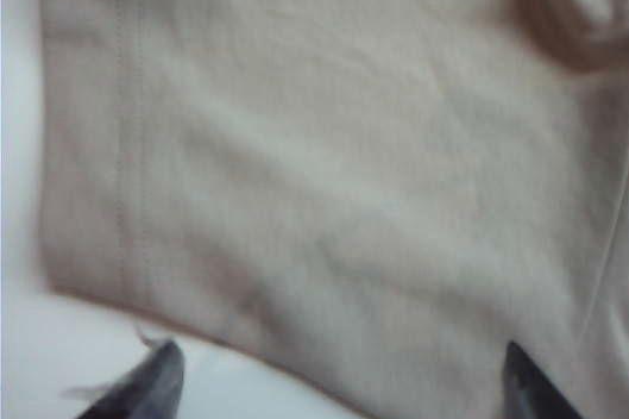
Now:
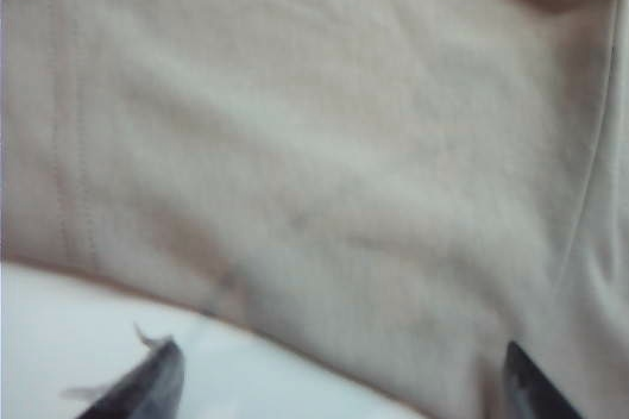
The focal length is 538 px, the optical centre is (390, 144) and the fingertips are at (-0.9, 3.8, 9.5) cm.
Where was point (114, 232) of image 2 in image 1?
[168, 271]
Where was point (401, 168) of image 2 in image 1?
[431, 215]
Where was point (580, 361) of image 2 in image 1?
[601, 415]
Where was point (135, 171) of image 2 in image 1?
[191, 213]
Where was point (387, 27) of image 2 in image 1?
[423, 82]
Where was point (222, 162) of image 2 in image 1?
[270, 207]
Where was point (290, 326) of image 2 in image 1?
[301, 355]
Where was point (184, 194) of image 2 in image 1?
[234, 237]
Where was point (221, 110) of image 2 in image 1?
[270, 157]
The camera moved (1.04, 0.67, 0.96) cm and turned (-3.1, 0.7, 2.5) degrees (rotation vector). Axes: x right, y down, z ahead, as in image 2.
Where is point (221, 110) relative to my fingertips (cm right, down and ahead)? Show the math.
In image 1: (270, 157)
Lens distortion: small
Without the rotation = (270, 157) rotated by (3.1, -0.7, -2.5) degrees = (263, 133)
Shift in x = 263 - 221 = 42 px
Pixels from centre = 263 - 390 = -127 px
Depth = (focal length × move right - pixels from centre × move ahead) / shift = (538 × 1.04 - (-127) × 0.96) / 42 = (559.52 - (-121.92)) / 42 = 681.44 / 42 = 16.2 cm
Right of the camera = (x - centre x) × depth / focal length = (221 - 390) × 16.2 / 538 = -5.1 cm
Down from the camera = (y - centre y) × depth / focal length = (110 - 144) × 16.2 / 538 = -1.0 cm
Offset = (right, down, depth) - fingertips = (-5.1, -1.0, 16.2) - (-0.9, 3.8, 9.5) = (-4.2, -4.8, 6.7) cm
If I closed now, would that point be between the fingertips? no
